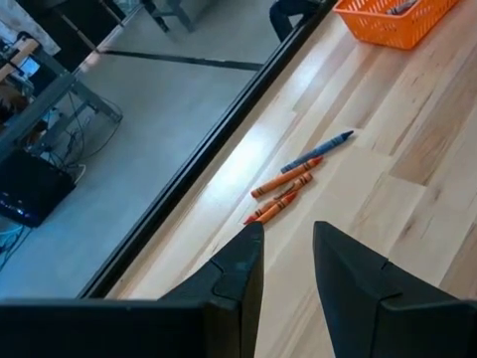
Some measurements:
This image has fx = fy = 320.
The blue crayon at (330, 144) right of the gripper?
Yep.
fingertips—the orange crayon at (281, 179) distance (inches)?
10.2
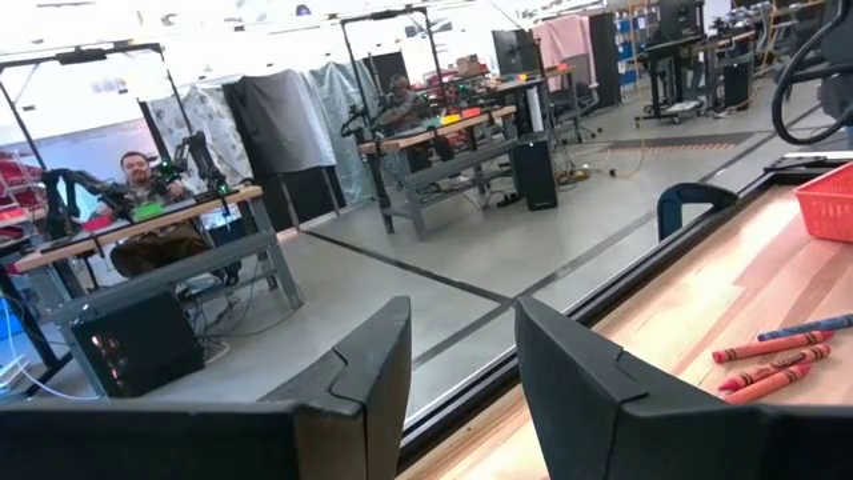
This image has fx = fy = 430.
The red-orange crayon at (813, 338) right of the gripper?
Yep.
